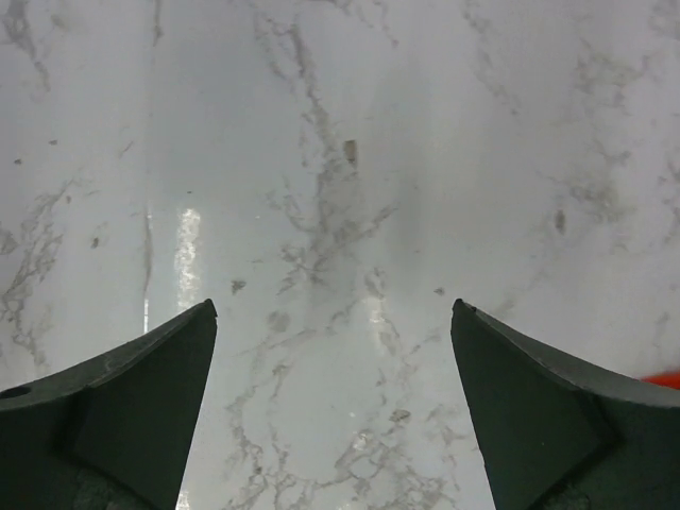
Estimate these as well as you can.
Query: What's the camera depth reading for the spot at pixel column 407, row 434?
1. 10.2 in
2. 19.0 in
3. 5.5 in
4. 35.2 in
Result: 1. 10.2 in
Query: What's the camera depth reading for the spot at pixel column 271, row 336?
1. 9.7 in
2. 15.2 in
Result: 1. 9.7 in
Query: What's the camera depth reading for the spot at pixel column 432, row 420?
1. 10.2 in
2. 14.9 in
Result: 1. 10.2 in
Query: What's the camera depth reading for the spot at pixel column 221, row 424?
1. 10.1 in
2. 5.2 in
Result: 1. 10.1 in
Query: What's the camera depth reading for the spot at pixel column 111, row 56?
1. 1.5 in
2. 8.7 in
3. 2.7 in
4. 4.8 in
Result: 2. 8.7 in
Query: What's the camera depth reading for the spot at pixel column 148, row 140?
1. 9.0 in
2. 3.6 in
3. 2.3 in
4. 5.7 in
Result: 1. 9.0 in
